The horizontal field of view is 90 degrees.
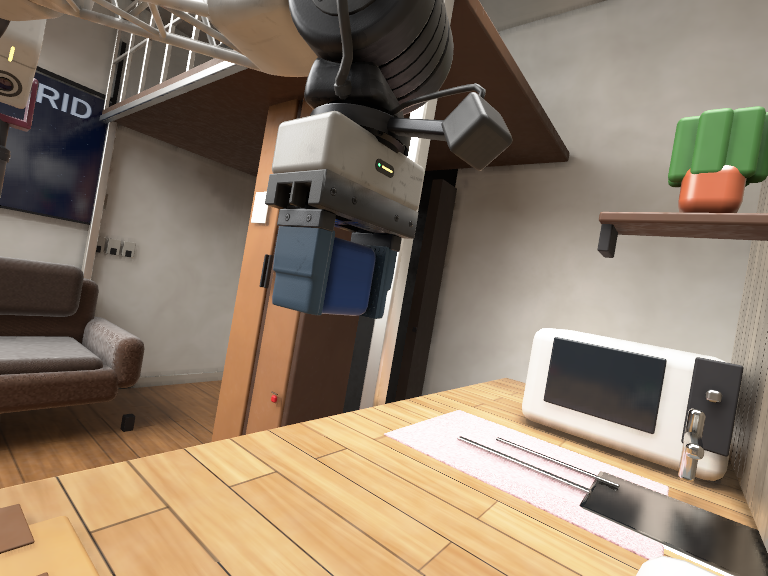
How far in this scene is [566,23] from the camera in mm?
2436

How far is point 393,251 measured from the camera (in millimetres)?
277

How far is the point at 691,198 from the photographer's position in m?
1.004

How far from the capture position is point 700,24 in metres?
2.012

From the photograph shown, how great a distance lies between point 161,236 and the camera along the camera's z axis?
3.484 meters

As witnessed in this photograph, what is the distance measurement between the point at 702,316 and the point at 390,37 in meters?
2.295

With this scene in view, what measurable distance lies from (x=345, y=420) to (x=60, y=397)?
2254 mm

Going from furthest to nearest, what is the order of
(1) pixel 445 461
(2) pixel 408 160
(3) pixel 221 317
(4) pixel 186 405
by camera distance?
(3) pixel 221 317 > (4) pixel 186 405 > (1) pixel 445 461 > (2) pixel 408 160

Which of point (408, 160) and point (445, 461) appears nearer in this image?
point (408, 160)

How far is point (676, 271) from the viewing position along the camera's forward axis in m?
1.964

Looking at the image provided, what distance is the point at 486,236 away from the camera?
8.573ft

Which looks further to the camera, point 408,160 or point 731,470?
point 731,470

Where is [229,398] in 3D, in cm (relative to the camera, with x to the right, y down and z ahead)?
(-88.3, 63.2, 220.1)

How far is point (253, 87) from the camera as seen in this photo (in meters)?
2.067

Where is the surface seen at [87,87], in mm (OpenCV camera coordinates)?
(-2241, -1515, 2911)

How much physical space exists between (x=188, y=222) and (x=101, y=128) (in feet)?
3.162

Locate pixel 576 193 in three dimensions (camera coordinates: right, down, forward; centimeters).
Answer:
(114.7, -56.3, 229.4)

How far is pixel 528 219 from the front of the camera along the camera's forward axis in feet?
8.044

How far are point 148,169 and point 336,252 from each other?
382.0cm

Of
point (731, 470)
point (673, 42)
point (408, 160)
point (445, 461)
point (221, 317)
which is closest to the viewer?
point (408, 160)

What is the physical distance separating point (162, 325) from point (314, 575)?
3714 millimetres

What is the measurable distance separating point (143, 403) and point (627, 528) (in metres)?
3.467
